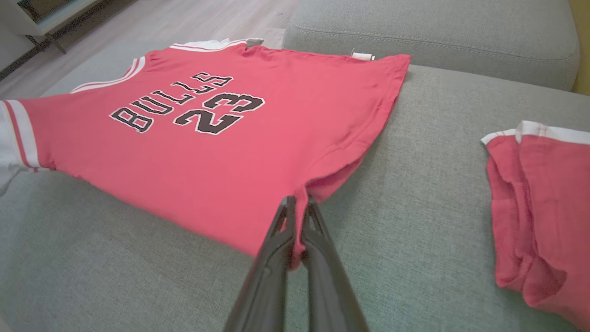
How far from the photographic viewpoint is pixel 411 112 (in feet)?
0.815

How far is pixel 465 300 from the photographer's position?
0.155 meters

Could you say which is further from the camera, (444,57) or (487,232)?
(444,57)

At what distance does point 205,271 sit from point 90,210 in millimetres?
167

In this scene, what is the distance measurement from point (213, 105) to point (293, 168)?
5.88 inches

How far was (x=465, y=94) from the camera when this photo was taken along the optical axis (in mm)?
262

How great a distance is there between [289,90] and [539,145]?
0.245m

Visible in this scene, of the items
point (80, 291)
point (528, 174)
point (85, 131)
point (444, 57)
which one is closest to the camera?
point (528, 174)

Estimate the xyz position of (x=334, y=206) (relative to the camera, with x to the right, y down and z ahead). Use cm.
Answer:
(3.4, 2.0, 20.0)

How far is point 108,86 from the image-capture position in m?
0.307

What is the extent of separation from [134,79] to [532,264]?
1.562 ft

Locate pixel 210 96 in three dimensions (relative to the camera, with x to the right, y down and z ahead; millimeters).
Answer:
(-109, -113, 290)

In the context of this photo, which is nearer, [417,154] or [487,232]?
[487,232]

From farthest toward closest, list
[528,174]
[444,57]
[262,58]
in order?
[444,57] → [262,58] → [528,174]

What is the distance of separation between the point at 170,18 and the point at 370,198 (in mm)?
1834

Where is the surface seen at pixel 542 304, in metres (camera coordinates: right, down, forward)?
(0.144, 0.070, 0.123)

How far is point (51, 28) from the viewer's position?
51.90 inches

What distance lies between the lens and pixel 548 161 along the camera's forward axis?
0.165 meters

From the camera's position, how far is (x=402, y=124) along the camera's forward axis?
23.8 cm

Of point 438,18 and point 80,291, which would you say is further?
point 438,18

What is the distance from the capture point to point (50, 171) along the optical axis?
0.945 feet

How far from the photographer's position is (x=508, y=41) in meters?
0.350

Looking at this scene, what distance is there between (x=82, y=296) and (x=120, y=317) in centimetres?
5.2
